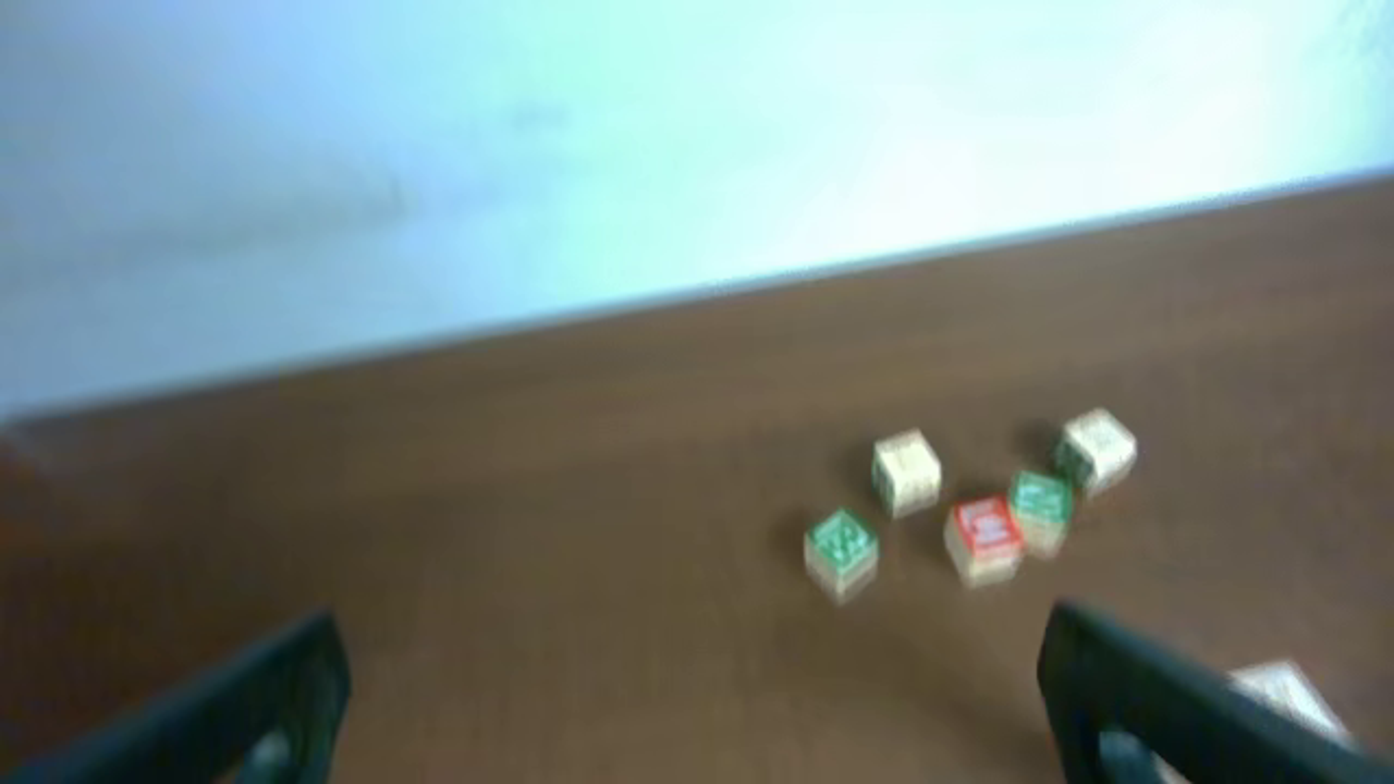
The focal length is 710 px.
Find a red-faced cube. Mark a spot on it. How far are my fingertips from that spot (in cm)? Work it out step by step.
Where the fingertips would meet: at (691, 643), depth: about 9.5 cm
Red-faced cube: at (985, 541), depth: about 38.2 cm
Forward = object depth - fingertip depth = 38.2 - 9.5 = 28.7 cm
Right of the fingertips: about 15.6 cm
Down from the fingertips: about 4.6 cm
Total distance = sqrt(forward^2 + right^2 + down^2) = sqrt(28.7^2 + 15.6^2 + 4.6^2) = 33.0 cm
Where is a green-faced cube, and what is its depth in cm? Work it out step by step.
Location: (839, 543)
Edge pixels: (815, 580), (868, 528)
Span in pixels = sqrt((868 - 815)^2 + (580 - 528)^2) = 74 px
Physical span: about 4.4 cm
Depth = focal length * physical span / span in pixels = 710 * 4.4 / 74 = 42.2 cm
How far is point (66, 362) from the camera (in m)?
0.56
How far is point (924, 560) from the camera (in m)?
0.41
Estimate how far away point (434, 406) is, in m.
0.54
